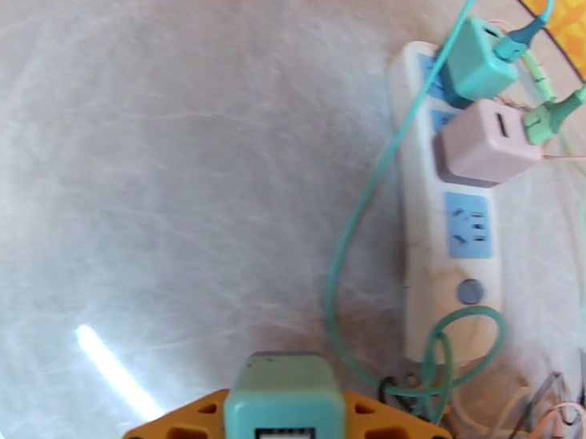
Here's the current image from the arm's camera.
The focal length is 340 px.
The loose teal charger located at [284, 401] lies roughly 3.2 cm from the fingertips.
